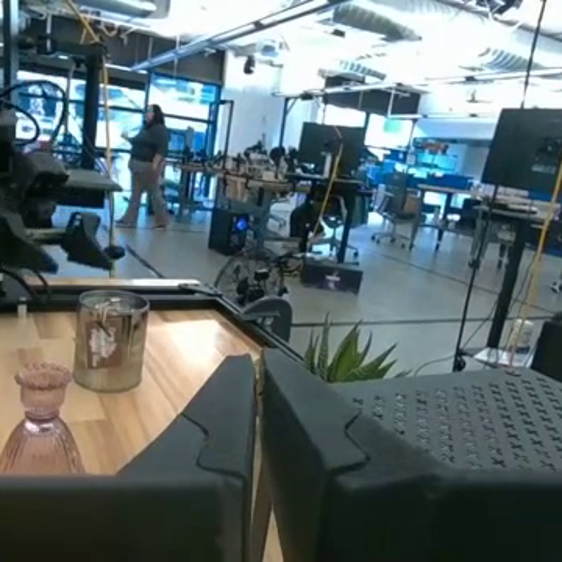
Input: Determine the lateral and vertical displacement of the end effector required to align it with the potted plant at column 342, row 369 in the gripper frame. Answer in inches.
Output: right 3.8 inches, down 6.1 inches
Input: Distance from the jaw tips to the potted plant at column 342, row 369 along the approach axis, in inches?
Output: 10.6 inches
